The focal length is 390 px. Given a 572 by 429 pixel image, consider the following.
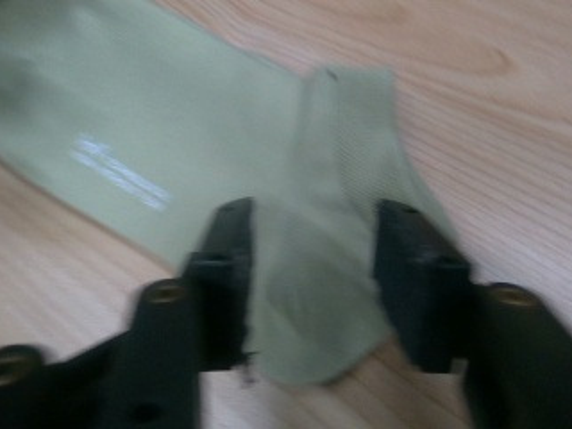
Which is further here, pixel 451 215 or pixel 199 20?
pixel 199 20

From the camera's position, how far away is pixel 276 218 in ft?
0.36

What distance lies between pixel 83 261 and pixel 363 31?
0.13 m

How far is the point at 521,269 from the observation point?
121 mm

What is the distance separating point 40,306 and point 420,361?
124 mm

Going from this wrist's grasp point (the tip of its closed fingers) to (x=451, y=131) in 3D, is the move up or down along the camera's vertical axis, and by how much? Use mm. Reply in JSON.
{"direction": "up", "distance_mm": 35}

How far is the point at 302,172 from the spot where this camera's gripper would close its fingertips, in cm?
1.9

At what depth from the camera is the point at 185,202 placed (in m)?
0.13

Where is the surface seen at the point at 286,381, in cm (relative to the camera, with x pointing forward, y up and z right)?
(11.7, -5.0, 0.0)

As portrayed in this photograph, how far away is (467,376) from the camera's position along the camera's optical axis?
2.82 inches

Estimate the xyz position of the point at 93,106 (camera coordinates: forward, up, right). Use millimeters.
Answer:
(145, 41, -73)

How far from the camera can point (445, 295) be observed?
72 mm

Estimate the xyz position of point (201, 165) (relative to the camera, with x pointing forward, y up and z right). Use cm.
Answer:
(12.9, 1.6, -2.8)

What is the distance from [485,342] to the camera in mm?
64

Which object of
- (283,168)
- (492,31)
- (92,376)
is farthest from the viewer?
(492,31)

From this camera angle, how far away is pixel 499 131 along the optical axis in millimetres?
134

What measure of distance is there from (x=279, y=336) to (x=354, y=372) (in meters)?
0.03

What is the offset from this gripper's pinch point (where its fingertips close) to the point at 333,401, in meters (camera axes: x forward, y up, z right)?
(0.002, -0.049, 0.008)

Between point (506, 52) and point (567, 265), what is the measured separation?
0.08m

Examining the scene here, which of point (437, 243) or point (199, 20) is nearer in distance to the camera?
point (437, 243)

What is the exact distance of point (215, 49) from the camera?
14.9 cm

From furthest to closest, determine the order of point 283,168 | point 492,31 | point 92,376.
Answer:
point 492,31 > point 283,168 > point 92,376

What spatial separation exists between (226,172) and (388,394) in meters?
0.08

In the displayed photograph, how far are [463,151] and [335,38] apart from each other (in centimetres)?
6.4

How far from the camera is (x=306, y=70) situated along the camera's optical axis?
14.7 cm

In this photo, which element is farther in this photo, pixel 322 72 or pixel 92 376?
pixel 322 72

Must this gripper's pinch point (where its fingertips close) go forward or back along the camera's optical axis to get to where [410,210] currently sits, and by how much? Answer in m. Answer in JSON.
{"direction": "back", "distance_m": 0.021}
